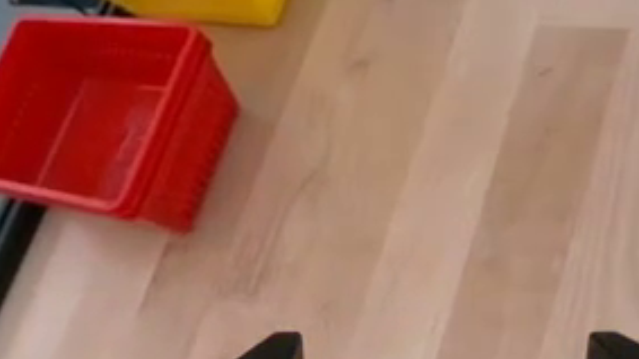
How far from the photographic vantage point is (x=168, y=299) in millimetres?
430

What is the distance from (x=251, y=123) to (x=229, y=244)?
0.08 meters

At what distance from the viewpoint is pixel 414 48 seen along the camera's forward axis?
428mm

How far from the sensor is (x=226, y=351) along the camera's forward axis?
39.6cm

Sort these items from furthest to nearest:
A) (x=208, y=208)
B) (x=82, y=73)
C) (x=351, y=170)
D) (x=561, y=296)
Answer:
(x=82, y=73) > (x=208, y=208) > (x=351, y=170) > (x=561, y=296)

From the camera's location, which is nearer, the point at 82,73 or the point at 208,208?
the point at 208,208

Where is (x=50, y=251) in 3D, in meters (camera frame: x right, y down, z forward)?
(-0.175, 0.048, 0.492)

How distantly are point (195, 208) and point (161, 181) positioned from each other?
0.04 metres

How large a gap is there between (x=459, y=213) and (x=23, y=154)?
11.38 inches

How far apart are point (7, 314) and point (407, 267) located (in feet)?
0.90

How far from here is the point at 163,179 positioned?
15.95 inches

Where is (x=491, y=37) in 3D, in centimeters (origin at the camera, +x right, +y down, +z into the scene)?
(9.6, -7.8, 40.7)

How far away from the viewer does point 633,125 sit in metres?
0.35

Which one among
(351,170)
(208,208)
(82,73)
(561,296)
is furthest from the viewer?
(82,73)

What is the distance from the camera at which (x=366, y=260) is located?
0.38 metres

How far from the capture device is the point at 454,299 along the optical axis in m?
0.35

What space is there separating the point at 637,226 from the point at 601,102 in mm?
69

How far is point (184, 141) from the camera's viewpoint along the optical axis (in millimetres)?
414

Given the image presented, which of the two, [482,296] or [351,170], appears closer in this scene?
[482,296]

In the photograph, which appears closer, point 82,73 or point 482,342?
point 482,342

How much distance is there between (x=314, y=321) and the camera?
37.9cm

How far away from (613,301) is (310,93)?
21.8cm

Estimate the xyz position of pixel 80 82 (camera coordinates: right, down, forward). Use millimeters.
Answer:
(-160, -64, 513)
